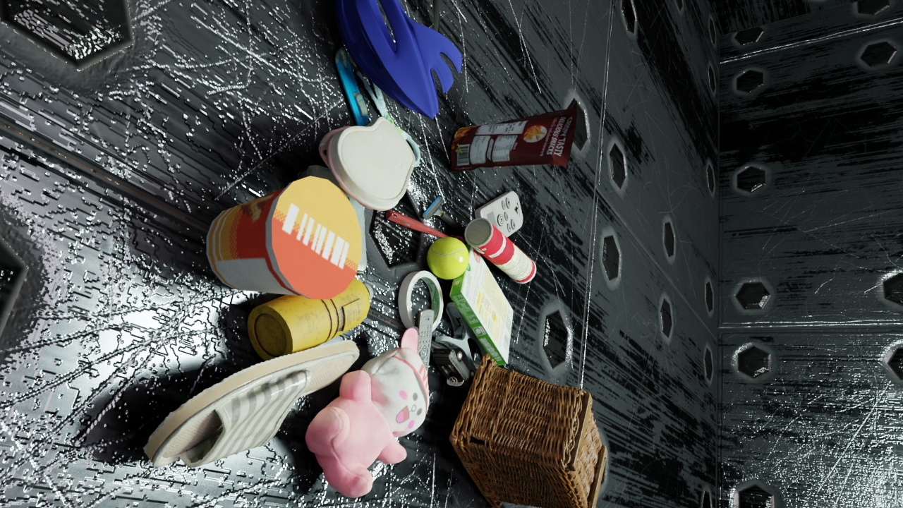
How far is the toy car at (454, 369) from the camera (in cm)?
100.7
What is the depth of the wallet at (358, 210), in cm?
81.1
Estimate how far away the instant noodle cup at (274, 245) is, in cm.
68.6
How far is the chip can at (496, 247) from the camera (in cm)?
112.6
